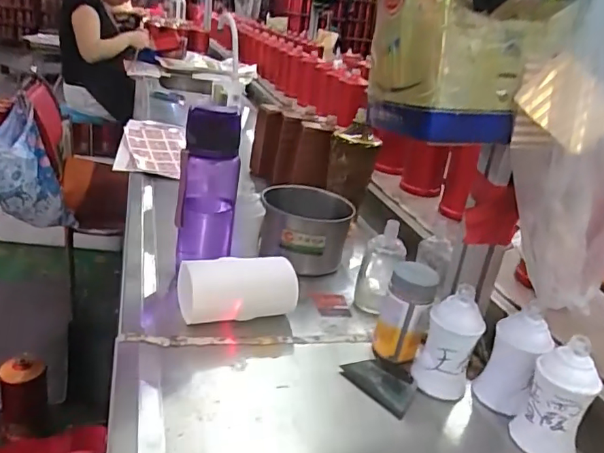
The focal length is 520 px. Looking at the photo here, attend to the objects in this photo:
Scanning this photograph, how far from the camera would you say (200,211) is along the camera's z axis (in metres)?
0.69

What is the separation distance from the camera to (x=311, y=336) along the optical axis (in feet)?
2.01

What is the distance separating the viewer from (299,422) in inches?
19.45

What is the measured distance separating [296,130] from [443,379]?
25.43 inches

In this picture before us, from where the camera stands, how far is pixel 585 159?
441 mm

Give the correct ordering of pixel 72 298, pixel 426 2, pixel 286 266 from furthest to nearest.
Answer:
1. pixel 72 298
2. pixel 286 266
3. pixel 426 2

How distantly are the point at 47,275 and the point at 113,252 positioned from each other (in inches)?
9.96

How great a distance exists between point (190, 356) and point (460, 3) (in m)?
0.42

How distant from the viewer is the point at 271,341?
1.946 feet

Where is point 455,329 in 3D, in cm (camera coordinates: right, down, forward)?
(15.4, 10.4, 52.4)

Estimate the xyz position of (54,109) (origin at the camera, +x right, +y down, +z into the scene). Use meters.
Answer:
(-0.720, -0.340, 1.518)

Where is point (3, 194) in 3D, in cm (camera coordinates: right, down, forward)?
(-71.1, -7.5, 124.2)

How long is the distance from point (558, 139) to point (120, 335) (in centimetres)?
46.4

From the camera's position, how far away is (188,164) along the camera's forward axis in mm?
634

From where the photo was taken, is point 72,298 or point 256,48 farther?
point 256,48

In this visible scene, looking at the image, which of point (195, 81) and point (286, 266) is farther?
point (195, 81)

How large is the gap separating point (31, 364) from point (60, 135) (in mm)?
777

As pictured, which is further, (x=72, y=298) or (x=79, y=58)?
(x=79, y=58)

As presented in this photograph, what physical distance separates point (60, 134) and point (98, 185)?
18.7 centimetres

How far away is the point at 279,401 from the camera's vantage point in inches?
19.95

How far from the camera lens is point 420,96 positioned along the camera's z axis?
17.86 inches

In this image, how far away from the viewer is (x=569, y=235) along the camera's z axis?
451mm

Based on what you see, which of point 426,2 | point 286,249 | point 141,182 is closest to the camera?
point 426,2
